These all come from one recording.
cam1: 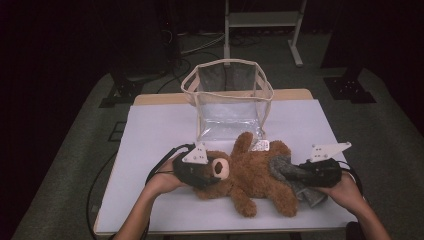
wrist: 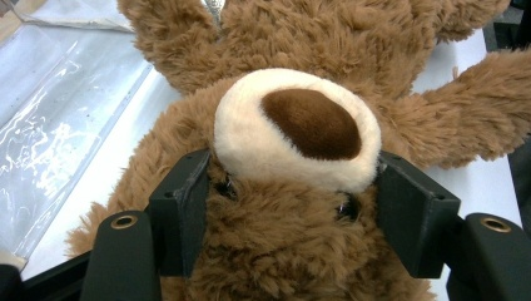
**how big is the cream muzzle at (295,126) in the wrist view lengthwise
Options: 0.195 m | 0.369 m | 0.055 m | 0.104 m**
0.055 m

